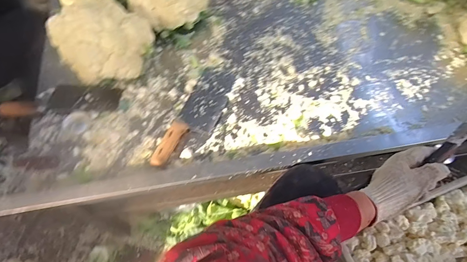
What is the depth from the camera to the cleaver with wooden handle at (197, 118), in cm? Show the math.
Edge pixels: (224, 70), (164, 166)
Actual size across the line of sight ≈ 26.2 cm
Apparent size = √((224 − 164)² + (166 − 70)²) = 113 px
Focal length ≈ 290 px
Distance = focal length × actual size / apparent size = 290 × 26.2 / 113 = 67.2 cm
